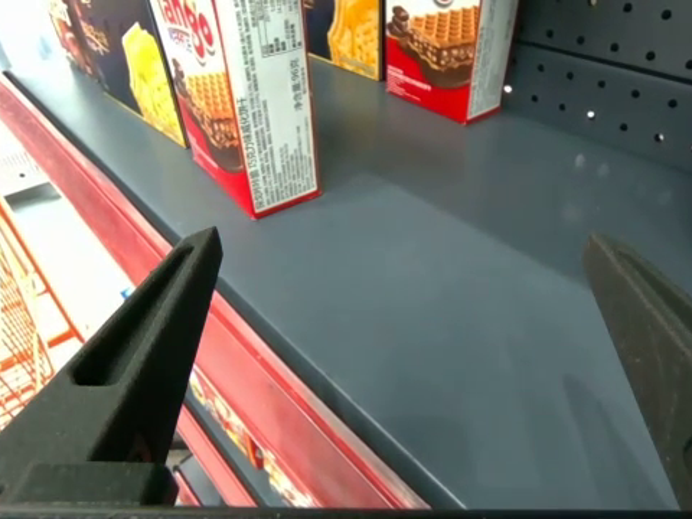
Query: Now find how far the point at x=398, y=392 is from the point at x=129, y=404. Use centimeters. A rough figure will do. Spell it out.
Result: Fifteen centimetres.
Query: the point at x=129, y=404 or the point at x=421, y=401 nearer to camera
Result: The point at x=129, y=404.
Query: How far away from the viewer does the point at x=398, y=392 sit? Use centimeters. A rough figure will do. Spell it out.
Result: Twenty-one centimetres.
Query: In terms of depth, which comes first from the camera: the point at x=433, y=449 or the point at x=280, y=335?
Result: The point at x=433, y=449.
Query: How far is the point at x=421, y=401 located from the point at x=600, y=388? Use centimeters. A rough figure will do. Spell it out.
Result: Eight centimetres.
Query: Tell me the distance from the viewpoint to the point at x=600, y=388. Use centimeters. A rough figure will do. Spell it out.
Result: Twenty-one centimetres.
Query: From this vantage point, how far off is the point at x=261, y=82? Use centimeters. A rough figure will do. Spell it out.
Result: Twenty-six centimetres.
